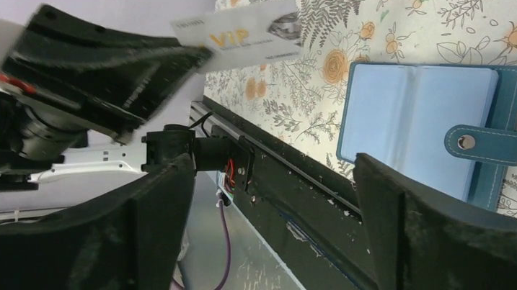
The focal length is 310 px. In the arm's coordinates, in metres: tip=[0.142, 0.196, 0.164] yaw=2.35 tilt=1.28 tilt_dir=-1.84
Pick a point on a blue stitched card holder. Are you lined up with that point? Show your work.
Blue stitched card holder: at (430, 115)
Where the gripper would land if lowered vertically: (451, 156)
Offset right in the image ≈ -0.015 m
Offset up in the image ≈ 0.032 m
Image right, in the arm's axes = (cos(yaw), sin(yaw)) = (cos(2.35), sin(2.35)) = (-0.703, 0.711)
Image up, in the arm's axes = (-sin(yaw), cos(yaw)) = (-0.711, -0.703)
Move = offset right · image right + offset up · image up = -0.015 · (-0.703, 0.711) + 0.032 · (-0.711, -0.703) = (-0.012, -0.033) m
New position = tip + move = (0.142, 0.196) + (-0.012, -0.033) = (0.130, 0.163) m
Length of the move = √((-0.012)² + (-0.033)²) = 0.035 m
Lined up (within 0.02 m)? 0.035 ≥ 0.02, so no
